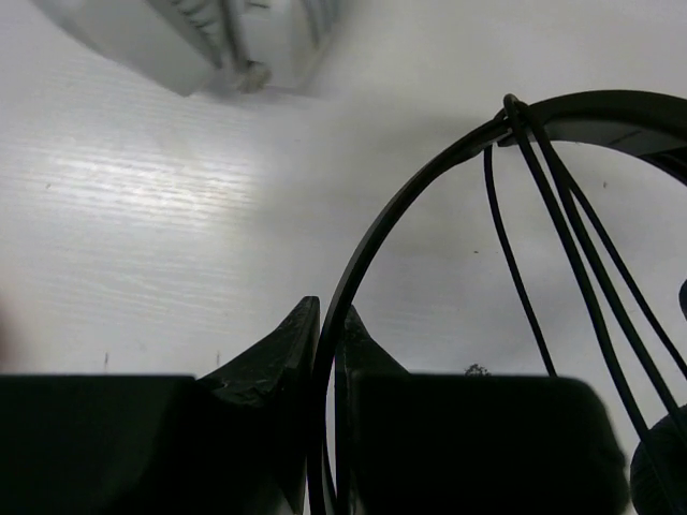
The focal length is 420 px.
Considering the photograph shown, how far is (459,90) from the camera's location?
0.800 feet

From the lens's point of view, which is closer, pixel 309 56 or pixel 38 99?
pixel 309 56

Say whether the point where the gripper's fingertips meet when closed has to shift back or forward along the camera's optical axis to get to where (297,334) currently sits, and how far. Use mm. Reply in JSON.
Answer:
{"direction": "back", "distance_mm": 44}

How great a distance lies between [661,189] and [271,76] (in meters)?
0.260

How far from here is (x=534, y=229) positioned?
26.8 centimetres

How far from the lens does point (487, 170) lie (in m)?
0.255

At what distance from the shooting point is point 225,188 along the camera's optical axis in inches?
9.30

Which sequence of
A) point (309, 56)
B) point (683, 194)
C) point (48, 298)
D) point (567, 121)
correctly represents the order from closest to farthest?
1. point (567, 121)
2. point (309, 56)
3. point (48, 298)
4. point (683, 194)

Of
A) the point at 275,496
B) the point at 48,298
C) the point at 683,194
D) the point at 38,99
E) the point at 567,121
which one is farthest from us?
the point at 683,194

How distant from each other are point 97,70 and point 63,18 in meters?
0.082

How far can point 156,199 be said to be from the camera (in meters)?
0.232

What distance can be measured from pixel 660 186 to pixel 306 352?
0.290 m

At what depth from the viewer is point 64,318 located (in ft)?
0.780

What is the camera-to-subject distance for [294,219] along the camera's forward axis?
0.245 m

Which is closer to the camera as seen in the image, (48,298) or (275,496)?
(275,496)

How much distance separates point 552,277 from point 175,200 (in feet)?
0.785

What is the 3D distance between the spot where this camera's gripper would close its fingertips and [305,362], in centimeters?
5.9

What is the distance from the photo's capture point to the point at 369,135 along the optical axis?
0.242 meters

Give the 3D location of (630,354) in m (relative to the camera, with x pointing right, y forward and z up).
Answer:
(0.205, 0.297, -0.066)

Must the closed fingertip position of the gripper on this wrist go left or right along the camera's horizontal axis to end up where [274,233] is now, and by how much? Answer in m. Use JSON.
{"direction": "left", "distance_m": 0.034}

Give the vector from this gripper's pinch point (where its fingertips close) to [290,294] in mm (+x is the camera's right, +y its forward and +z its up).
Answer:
(-26, 104, -3)

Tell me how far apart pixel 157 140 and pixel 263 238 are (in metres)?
0.078

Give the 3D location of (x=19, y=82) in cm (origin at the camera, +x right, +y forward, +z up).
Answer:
(-16.4, 21.1, 9.1)

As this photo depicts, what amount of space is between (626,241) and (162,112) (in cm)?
29.9

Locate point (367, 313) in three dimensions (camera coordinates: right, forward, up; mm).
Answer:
(15, 263, -33)

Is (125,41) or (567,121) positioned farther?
(125,41)

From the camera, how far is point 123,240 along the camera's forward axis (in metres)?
0.234
